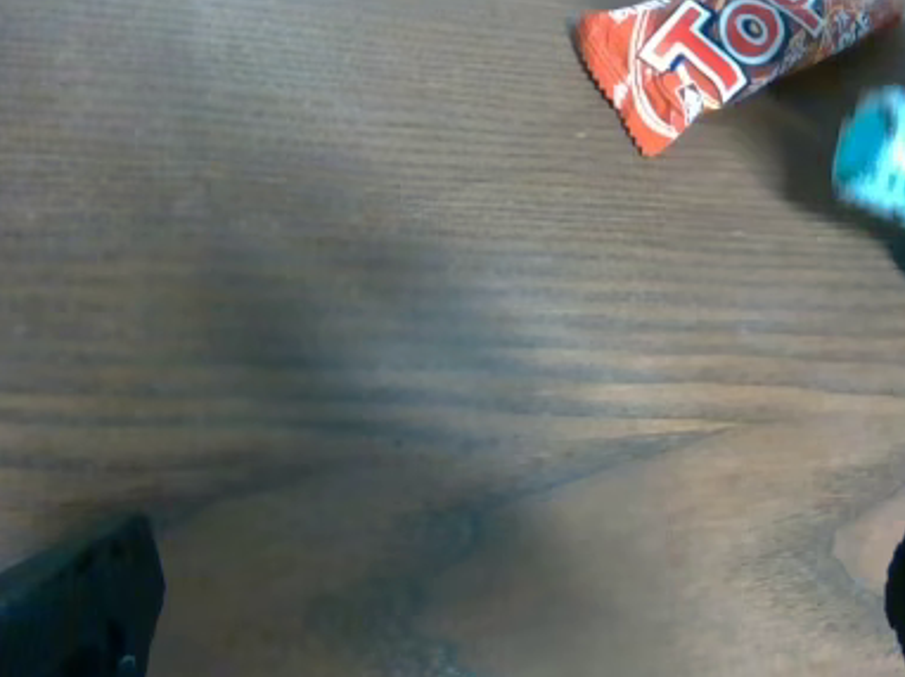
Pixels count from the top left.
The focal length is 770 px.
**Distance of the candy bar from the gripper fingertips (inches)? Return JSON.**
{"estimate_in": 8}

